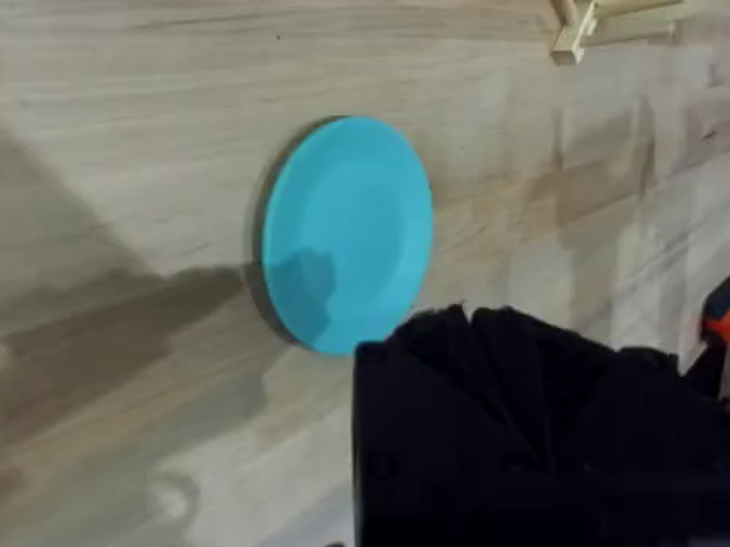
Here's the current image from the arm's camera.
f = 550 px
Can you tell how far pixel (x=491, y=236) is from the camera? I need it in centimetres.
about 37.7 centimetres
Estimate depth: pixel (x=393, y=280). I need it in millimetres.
about 299 millimetres
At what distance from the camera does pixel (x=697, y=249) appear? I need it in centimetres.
about 76.8 centimetres
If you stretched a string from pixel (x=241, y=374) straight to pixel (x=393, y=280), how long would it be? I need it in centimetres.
about 9.9 centimetres
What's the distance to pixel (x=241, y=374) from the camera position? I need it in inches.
about 9.5 inches
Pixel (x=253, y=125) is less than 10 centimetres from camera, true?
no
